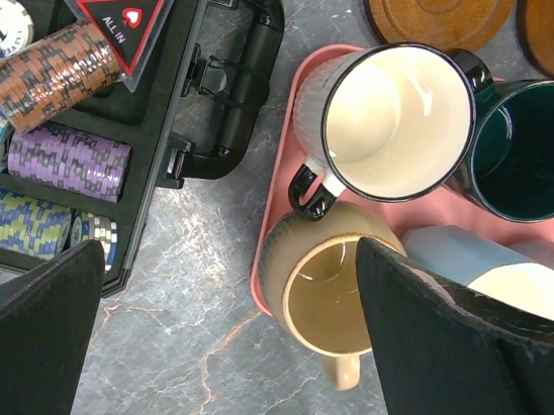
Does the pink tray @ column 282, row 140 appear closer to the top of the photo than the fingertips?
Yes
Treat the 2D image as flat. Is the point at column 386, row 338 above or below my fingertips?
Below
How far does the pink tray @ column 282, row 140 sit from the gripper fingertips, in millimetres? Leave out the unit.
188
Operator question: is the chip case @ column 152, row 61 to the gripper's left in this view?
Yes
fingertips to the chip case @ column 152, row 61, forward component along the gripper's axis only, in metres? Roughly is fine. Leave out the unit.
0.16
